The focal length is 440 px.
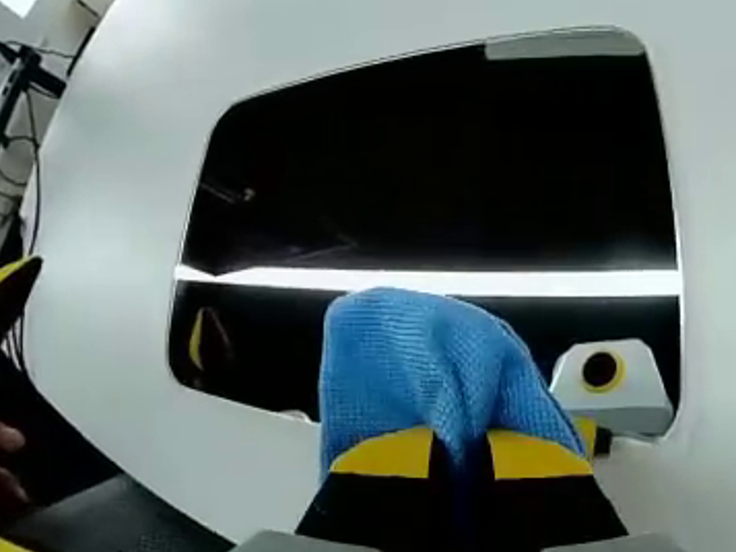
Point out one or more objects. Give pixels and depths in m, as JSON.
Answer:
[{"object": "blue cloth", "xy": [423, 375], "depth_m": 0.109}]

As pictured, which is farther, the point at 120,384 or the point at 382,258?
the point at 120,384

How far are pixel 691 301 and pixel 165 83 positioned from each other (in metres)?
0.350

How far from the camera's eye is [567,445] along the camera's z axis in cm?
10.2

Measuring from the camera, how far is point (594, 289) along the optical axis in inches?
4.70

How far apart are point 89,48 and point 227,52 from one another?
59.6 centimetres

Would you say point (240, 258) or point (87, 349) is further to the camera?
point (87, 349)

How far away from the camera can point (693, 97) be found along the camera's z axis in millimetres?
115

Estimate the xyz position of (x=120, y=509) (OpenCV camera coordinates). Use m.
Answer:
(-0.153, 0.142, 0.202)

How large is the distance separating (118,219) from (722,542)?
35.8 cm

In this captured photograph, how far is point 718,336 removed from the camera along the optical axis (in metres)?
0.099

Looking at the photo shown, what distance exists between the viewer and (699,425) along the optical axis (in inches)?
3.78

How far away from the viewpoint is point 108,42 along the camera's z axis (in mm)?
465

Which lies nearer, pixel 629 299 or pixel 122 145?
pixel 629 299

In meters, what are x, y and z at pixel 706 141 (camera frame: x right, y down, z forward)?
(0.115, -0.045, 0.110)

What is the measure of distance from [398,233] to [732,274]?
117 millimetres

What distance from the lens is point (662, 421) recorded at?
0.328 ft

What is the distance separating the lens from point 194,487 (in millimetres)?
183
